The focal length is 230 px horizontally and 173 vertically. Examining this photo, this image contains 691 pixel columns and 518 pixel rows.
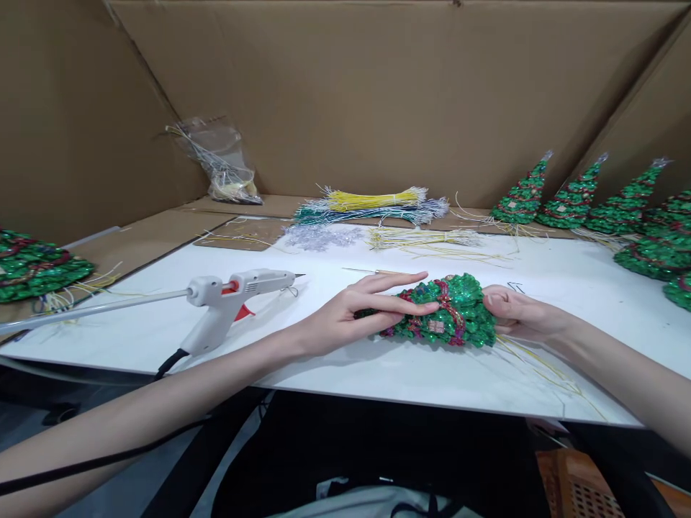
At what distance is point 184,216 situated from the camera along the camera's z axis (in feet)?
1.944

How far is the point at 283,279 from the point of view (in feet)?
0.983

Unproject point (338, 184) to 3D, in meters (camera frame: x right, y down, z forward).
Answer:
(-0.014, -0.273, 0.639)

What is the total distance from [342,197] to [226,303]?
400mm

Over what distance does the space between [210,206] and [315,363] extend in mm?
598

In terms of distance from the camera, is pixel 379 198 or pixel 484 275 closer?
pixel 484 275

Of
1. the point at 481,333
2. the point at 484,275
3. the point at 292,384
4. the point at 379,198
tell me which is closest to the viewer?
the point at 481,333

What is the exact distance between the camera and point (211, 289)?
235 mm

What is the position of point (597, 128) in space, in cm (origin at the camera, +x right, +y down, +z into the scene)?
(51.5, -35.8, 38.2)

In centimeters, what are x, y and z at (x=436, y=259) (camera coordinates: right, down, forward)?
(16.5, 0.1, 38.5)

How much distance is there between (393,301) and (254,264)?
0.289m

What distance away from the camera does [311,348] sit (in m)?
0.198

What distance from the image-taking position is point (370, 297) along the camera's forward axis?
7.96 inches

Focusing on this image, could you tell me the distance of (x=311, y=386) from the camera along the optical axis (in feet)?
0.741

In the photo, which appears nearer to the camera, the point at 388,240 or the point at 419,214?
the point at 388,240

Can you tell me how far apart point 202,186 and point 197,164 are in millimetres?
72

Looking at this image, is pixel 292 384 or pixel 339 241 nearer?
pixel 292 384

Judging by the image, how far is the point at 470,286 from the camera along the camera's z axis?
0.681ft

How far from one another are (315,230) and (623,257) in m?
0.592

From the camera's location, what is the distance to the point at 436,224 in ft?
1.648

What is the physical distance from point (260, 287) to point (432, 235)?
334mm

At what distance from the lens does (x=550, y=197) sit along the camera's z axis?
0.483 metres

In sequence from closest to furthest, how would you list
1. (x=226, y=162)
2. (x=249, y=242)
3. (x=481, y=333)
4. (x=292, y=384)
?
(x=481, y=333) → (x=292, y=384) → (x=249, y=242) → (x=226, y=162)
